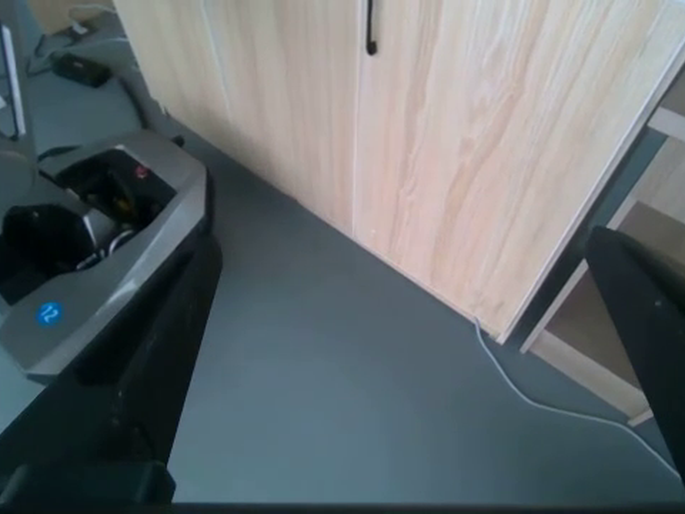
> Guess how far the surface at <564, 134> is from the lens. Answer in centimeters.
64.2 centimeters
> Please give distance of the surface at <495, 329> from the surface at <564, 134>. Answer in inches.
19.9 inches
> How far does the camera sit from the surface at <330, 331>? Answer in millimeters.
1109 millimeters
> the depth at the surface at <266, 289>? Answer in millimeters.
1174 millimeters
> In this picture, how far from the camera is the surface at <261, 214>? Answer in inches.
51.7 inches
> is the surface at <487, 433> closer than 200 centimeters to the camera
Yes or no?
yes
